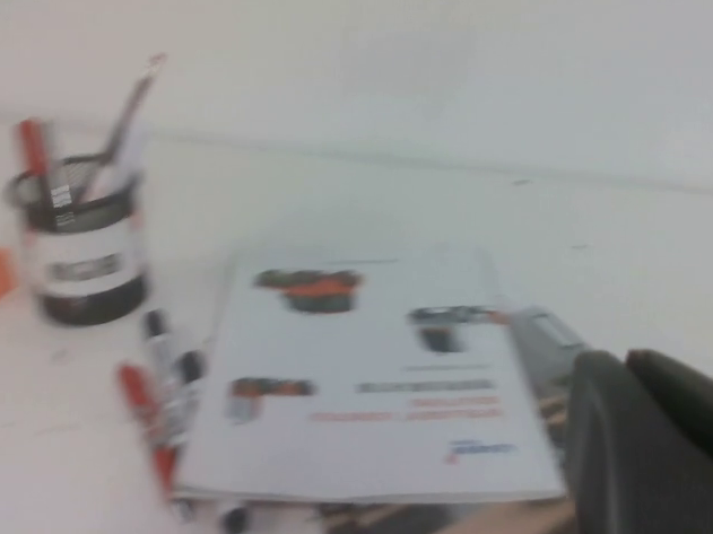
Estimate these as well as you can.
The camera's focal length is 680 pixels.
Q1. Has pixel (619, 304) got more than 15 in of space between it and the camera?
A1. yes

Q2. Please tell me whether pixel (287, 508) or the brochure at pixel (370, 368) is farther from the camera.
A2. brochure at pixel (370, 368)

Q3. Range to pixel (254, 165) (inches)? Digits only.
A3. 31.6

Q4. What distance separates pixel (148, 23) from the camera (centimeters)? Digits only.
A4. 80.0

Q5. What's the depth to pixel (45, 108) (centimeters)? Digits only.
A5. 89.2

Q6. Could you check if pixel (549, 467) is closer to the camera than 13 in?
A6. no

